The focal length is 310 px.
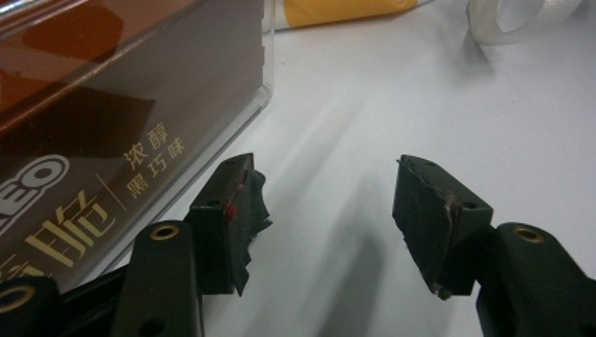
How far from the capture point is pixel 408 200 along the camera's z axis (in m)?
0.079

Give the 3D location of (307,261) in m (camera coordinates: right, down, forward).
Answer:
(0.003, 0.034, 0.111)

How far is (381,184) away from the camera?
132 millimetres

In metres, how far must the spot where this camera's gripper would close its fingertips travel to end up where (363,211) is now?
0.026

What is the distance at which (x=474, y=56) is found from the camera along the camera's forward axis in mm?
190

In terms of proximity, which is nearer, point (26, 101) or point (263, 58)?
point (26, 101)

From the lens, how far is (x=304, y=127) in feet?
0.482

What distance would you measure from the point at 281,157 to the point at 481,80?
0.131m

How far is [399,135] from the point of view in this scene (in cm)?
14.9

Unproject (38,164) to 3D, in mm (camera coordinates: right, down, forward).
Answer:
(-57, -1, 66)

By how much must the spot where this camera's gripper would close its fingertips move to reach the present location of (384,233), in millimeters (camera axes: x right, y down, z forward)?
(24, 24, 8)

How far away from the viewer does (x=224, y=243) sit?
64 mm

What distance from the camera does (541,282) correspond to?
50 mm

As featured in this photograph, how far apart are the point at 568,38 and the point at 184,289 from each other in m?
0.281

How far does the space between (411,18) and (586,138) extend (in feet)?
0.407

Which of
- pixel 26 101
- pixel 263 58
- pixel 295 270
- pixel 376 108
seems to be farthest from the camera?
pixel 376 108

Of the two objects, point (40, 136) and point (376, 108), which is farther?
point (376, 108)

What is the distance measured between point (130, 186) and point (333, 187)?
7.6cm

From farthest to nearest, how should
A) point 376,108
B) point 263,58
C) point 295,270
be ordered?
point 376,108 > point 263,58 > point 295,270

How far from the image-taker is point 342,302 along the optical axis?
104 millimetres

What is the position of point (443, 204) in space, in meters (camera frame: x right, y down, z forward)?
(0.031, 0.008, 0.065)

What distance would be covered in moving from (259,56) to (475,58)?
0.142 m

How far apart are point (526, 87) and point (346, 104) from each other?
11.1cm

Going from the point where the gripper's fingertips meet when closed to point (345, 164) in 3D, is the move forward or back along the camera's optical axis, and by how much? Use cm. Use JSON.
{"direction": "forward", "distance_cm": 2.5}

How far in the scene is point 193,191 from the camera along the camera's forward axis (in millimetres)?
122

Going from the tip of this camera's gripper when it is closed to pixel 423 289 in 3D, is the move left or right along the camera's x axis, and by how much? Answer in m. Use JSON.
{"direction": "right", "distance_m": 0.035}
